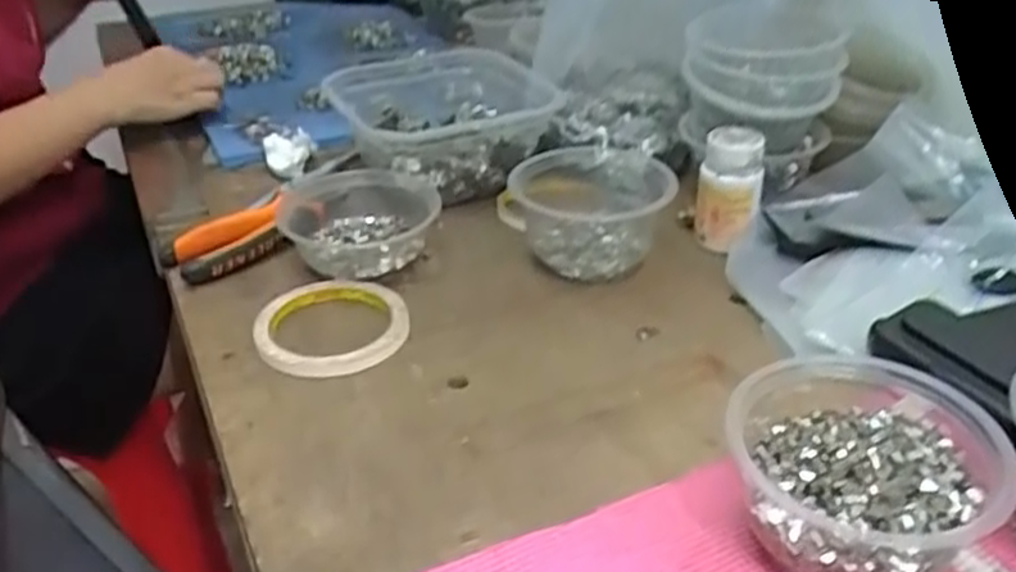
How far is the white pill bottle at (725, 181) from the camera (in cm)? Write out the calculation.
Opposite edges: (737, 125), (722, 253)
Actual size ≈ 9.3 cm
Apparent size = sqrt((737 - 722)^2 + (253 - 125)^2) = 129 px
Focal length ≈ 880 px
Depth = focal length * actual size / apparent size = 880 * 9.3 / 129 = 63.4 cm
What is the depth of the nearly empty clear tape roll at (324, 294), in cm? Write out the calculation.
Opposite edges: (252, 329), (410, 329)
Actual size ≈ 10.3 cm
Apparent size = 410 - 252 = 158 px
Depth = focal length * actual size / apparent size = 880 * 10.3 / 158 = 57.4 cm
